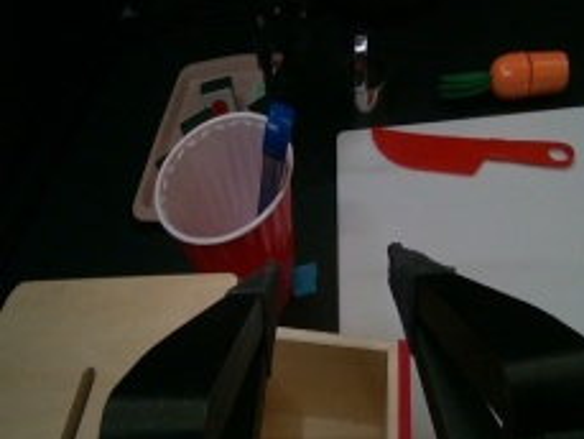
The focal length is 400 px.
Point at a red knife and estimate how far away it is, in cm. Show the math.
Position in the image: (473, 154)
Edges: (379, 148), (573, 163)
Size in pixels = sqrt((573 - 379)^2 + (163 - 148)^2) = 195 px
Real size ≈ 18.1 cm
Distance = focal length * real size / size in pixels = 400 * 18.1 / 195 = 37.1 cm
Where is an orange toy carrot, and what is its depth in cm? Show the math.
Position in the image: (524, 72)
Edges: (441, 82), (566, 71)
Size in pixels = sqrt((566 - 441)^2 + (82 - 71)^2) = 125 px
Real size ≈ 12.3 cm
Distance = focal length * real size / size in pixels = 400 * 12.3 / 125 = 39.4 cm
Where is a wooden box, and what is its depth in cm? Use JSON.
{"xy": [330, 435], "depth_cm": 26.3}
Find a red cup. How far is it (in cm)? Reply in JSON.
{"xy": [225, 197], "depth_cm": 32.8}
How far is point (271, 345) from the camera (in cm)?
13.1
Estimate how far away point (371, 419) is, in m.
0.258
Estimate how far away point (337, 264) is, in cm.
34.3
